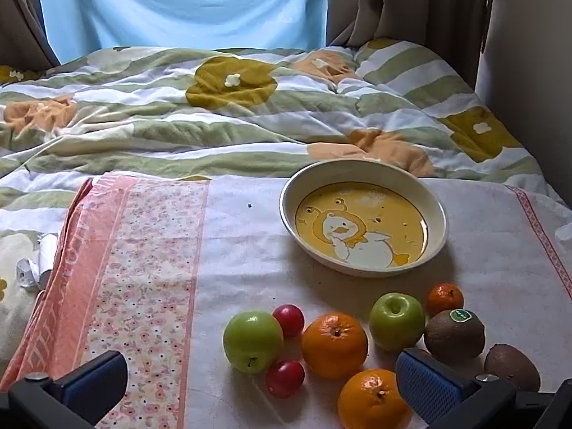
Question: will need to grip the green apple, how wide is it
A. 2.8 centimetres B. 9.7 centimetres C. 5.2 centimetres
Answer: C.

Question: Which one is closer to the lens, the bowl or the kiwi, in this image?
A. the kiwi B. the bowl
Answer: A.

Question: How far away from the viewer does the small mandarin sit?
A. 104.1 centimetres B. 38.6 centimetres C. 23.5 centimetres D. 63.4 centimetres
Answer: B.

Question: What's the z-distance of the green apple from the camera?
A. 50.7 centimetres B. 34.5 centimetres
Answer: B.

